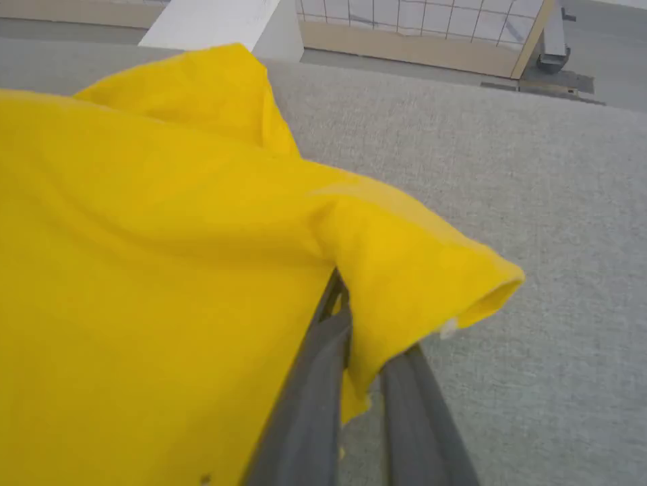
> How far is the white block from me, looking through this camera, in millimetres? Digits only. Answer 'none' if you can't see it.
603
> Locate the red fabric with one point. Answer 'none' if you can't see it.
none
